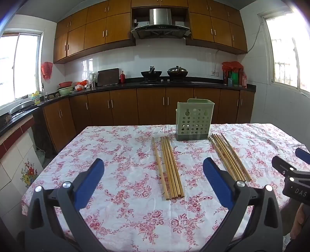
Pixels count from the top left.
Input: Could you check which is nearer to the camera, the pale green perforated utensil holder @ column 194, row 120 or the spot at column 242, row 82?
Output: pale green perforated utensil holder @ column 194, row 120
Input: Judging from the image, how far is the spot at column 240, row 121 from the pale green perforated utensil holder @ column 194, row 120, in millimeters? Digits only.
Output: 1834
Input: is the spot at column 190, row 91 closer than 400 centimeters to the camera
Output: Yes.
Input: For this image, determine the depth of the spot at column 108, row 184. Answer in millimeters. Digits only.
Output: 252
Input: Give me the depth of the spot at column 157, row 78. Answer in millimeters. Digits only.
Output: 1705
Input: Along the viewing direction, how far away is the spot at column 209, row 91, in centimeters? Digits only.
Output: 150.3
